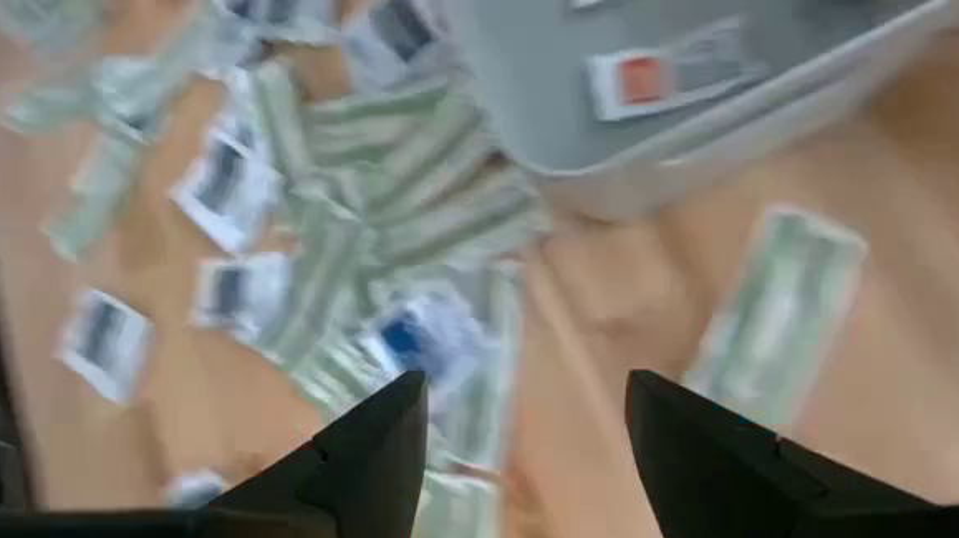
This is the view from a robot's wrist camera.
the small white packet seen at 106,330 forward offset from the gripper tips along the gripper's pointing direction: 0.18m
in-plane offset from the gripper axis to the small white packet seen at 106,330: left 0.23m; down 0.07m
